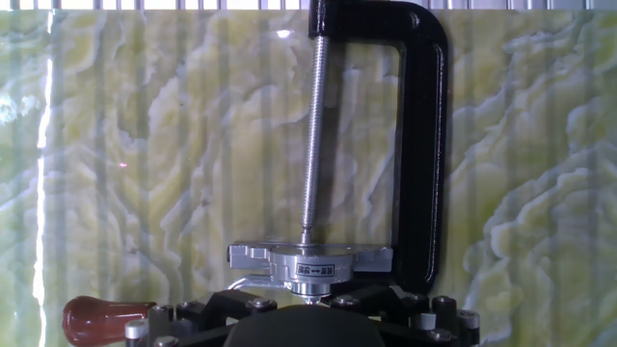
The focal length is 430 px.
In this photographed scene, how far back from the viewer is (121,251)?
0.422 metres

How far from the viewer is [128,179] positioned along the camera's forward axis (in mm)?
422

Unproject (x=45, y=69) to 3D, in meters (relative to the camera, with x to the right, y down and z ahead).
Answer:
(-0.255, -0.096, 0.420)

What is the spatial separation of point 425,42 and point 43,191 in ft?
1.284

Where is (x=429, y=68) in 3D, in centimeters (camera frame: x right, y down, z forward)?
(11.2, -9.6, 41.4)

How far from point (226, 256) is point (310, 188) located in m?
0.108

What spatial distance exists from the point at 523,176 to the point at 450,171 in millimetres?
72

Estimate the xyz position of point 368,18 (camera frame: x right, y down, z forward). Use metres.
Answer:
(0.054, -0.141, 0.408)

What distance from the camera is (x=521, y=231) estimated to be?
0.425m

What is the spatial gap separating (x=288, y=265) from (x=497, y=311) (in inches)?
8.70

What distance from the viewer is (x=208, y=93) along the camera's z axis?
1.390 ft

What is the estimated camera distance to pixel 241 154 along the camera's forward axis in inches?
16.71

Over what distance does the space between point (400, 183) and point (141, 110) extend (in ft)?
0.848

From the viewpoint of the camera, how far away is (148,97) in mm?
422

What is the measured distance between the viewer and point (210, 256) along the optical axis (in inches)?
16.68

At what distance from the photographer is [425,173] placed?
0.412 meters

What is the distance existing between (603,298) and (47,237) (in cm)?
54.2

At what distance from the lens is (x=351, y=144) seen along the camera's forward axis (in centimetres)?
42.4
